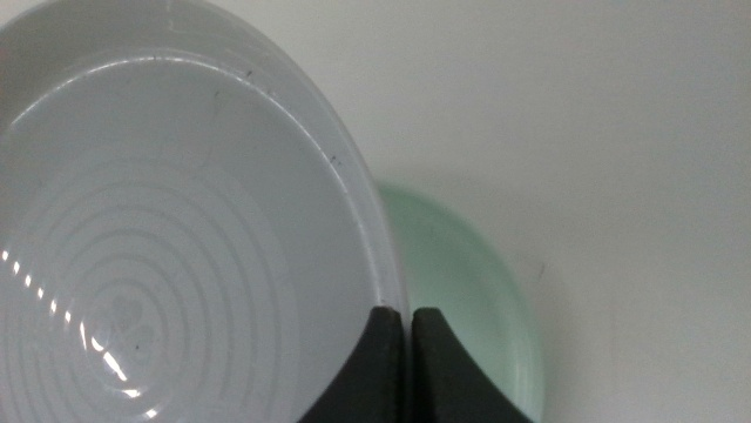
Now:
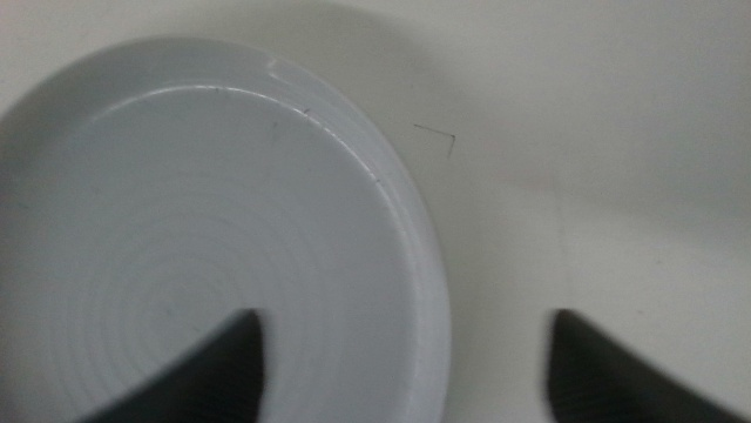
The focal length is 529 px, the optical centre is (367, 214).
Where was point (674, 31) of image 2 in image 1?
[700, 223]
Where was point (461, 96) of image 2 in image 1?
[546, 242]
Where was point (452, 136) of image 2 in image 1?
[536, 269]
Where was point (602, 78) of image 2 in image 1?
[647, 247]
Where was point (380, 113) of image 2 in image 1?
[487, 244]
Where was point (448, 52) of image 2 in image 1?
[540, 210]
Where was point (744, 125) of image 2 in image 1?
[741, 296]
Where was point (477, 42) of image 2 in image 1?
[561, 207]
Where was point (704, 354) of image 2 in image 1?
out of view
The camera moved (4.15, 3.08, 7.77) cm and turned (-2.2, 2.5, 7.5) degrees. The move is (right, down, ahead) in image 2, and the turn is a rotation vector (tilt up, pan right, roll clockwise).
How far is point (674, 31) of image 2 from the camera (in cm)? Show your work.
Same point in image 1: (700, 223)
Lens distortion: small
With the camera's turn undone = (700, 223) rotated by (2.2, -2.5, -7.5) degrees = (666, 162)
Shift in y = 162 − 31 = 131 px
Pixels from centre = 162 − 214 = -52 px
Depth = (focal length × move down − pixels from centre × move ahead) / shift = (529 × 3.08 − (-52) × 7.77) / 131 = (1629.32 − (-404.04)) / 131 = 2033.36 / 131 = 15.5 cm
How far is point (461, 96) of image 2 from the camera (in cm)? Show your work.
Same point in image 1: (546, 242)
Lens distortion: small
With the camera's turn undone = (546, 242) rotated by (2.2, -2.5, -7.5) degrees = (521, 200)
Shift in y = 200 − 96 = 104 px
Pixels from centre = 200 − 214 = -14 px
Depth = (focal length × move down − pixels from centre × move ahead) / shift = (529 × 3.08 − (-14) × 7.77) / 104 = (1629.32 − (-108.78)) / 104 = 1738.1 / 104 = 16.7 cm
